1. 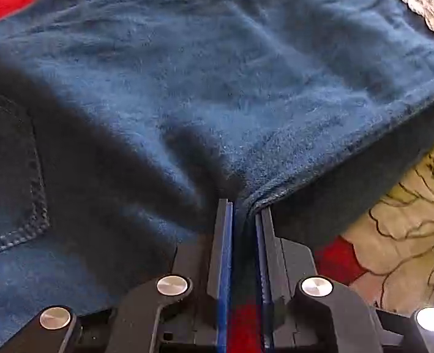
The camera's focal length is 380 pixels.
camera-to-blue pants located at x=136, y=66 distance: 17.0 cm
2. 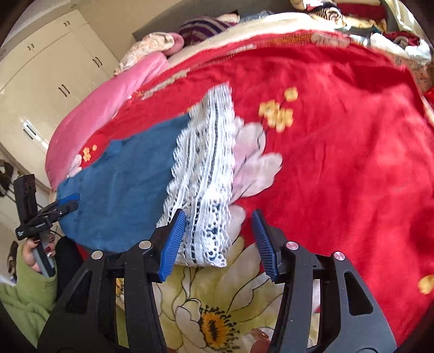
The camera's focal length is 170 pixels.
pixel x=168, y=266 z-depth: 7.4 cm
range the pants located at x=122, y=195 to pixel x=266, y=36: 58.1 cm
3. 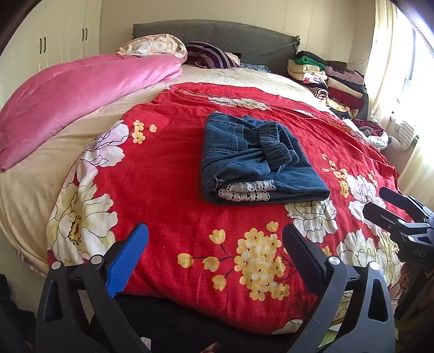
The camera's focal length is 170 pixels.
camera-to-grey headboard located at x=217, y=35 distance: 143.2 cm
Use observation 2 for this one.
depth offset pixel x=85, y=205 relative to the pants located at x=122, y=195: 5.0 cm
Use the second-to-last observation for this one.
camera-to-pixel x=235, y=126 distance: 18.0 cm
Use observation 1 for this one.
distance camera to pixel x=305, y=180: 13.6 cm
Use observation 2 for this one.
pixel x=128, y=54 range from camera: 94.3 cm
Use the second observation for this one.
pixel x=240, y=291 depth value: 9.2 cm
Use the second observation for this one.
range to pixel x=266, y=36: 38.5 cm
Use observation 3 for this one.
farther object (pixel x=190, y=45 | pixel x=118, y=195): Pixel x=190, y=45
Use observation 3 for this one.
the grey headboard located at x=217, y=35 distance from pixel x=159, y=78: 146.0 cm
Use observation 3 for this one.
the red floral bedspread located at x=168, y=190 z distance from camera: 21.2 cm
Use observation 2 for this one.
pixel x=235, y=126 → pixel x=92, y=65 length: 302.7 cm
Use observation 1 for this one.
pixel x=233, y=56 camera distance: 18.5 cm
